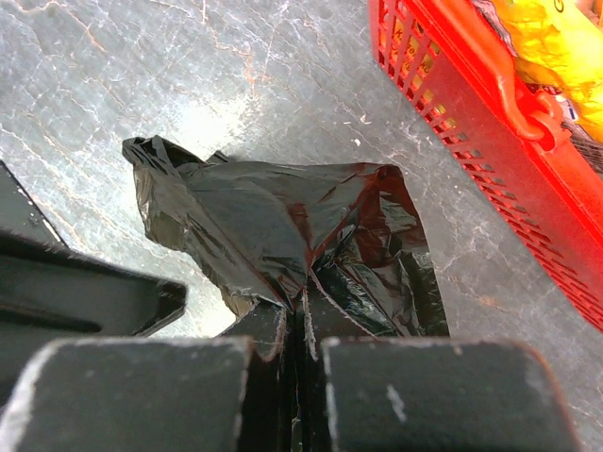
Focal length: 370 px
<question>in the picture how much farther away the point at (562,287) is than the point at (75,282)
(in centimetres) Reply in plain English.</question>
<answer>Roughly 24 cm farther from the camera.</answer>
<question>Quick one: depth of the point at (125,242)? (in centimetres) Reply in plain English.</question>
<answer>That's 44 cm.</answer>
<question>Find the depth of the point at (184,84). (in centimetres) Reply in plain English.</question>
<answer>It's 41 cm away.</answer>
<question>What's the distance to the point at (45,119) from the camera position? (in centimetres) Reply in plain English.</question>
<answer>Roughly 43 cm from the viewpoint.</answer>
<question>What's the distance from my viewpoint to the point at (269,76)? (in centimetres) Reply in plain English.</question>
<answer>Its depth is about 40 cm.</answer>
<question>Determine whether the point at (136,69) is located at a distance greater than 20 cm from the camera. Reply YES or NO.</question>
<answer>YES</answer>
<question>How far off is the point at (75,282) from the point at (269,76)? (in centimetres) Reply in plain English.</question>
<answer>About 33 cm apart.</answer>
